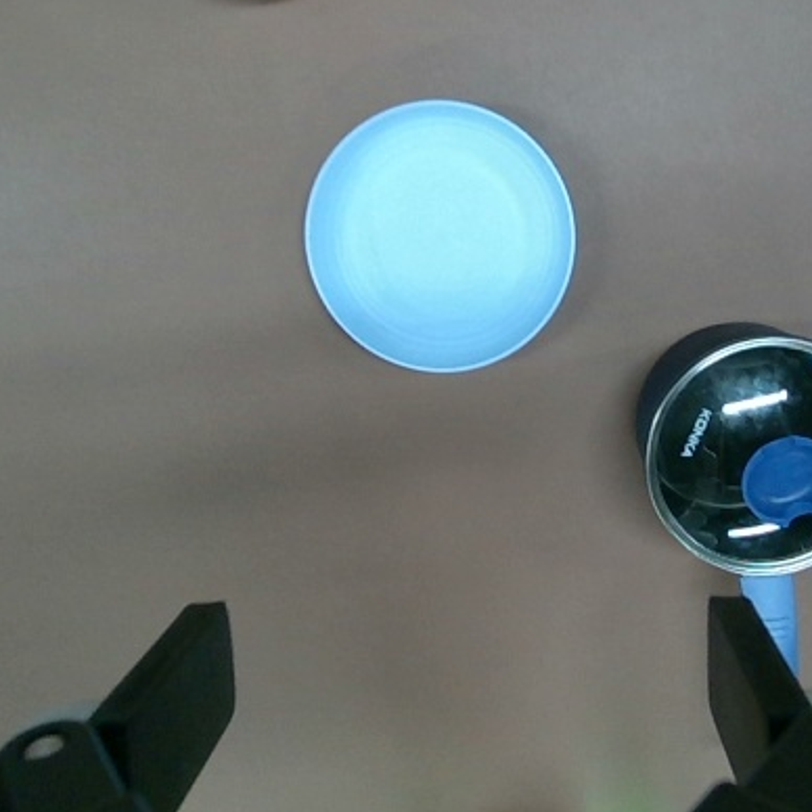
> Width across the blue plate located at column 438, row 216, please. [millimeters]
Best guess: 199 millimeters.
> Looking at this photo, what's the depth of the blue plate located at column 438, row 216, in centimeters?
I'd say 61.6 centimeters.
